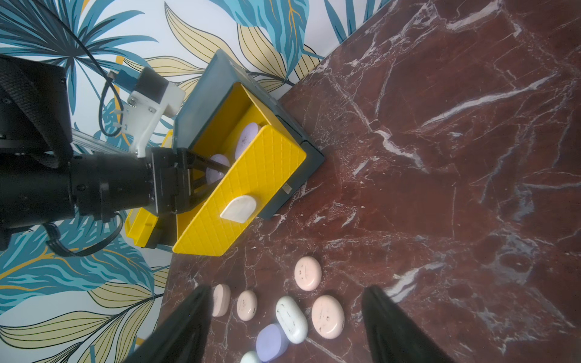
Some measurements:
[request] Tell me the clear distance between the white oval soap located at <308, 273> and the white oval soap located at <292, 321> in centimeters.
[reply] 2.6
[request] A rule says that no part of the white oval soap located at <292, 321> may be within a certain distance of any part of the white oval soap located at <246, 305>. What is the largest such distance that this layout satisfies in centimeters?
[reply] 7.0
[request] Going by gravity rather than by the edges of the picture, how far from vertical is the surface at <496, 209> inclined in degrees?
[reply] 90
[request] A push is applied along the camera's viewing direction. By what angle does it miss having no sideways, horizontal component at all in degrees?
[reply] 48
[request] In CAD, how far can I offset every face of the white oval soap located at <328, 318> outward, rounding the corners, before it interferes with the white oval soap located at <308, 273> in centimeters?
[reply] 2.0
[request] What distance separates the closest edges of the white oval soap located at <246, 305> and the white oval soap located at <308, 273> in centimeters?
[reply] 11.1
